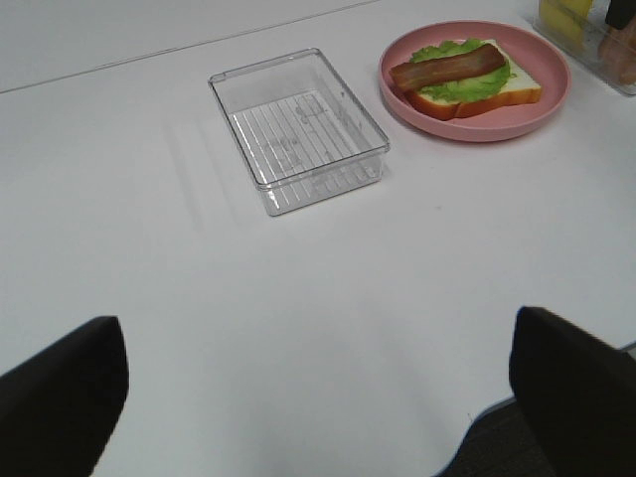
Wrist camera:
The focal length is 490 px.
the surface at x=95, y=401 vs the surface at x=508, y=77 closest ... The surface at x=95, y=401.
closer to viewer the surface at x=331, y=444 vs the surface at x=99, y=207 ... The surface at x=331, y=444.
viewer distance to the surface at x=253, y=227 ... 46 cm.
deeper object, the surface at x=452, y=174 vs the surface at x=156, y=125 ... The surface at x=156, y=125.
